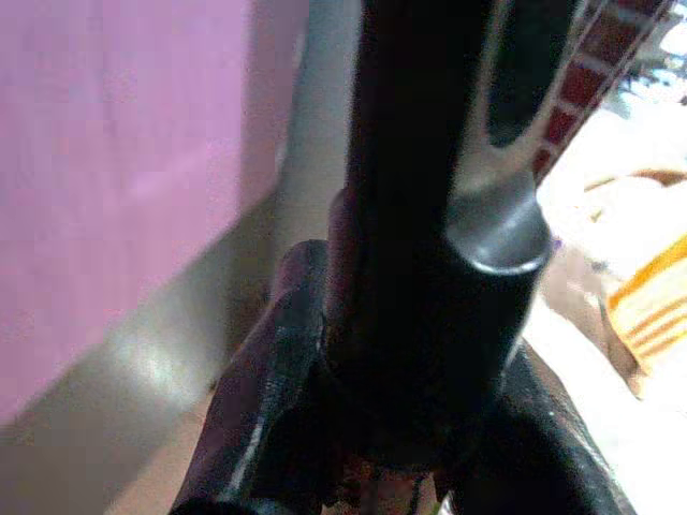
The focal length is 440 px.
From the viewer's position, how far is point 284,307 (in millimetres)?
70

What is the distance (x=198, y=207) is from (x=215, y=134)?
0.277ft

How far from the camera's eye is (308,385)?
6.0cm

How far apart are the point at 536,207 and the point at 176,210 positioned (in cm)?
42.5

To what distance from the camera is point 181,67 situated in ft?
1.13

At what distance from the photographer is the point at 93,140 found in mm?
297

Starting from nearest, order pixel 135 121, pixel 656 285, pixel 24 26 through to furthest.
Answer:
pixel 24 26 → pixel 135 121 → pixel 656 285

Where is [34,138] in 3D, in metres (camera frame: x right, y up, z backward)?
(-0.184, 0.070, -0.256)

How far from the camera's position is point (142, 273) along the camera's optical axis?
0.43 meters

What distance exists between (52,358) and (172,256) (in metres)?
0.15

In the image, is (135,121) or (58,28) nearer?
(58,28)

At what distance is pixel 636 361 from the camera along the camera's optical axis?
116.7 cm

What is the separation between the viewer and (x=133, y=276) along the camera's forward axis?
41.8 cm

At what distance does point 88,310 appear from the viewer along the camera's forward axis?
378 mm

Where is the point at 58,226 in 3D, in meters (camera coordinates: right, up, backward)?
(-0.201, 0.021, -0.303)

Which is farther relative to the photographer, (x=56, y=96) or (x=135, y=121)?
(x=135, y=121)

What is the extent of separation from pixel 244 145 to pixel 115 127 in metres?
0.21

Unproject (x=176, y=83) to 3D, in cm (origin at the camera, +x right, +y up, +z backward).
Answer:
(-13.7, 14.0, -34.8)

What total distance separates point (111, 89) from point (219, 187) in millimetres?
213

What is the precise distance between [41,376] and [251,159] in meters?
0.32

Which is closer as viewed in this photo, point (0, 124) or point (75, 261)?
point (0, 124)

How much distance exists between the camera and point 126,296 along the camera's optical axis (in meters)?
0.42

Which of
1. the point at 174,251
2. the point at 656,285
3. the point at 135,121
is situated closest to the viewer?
the point at 135,121
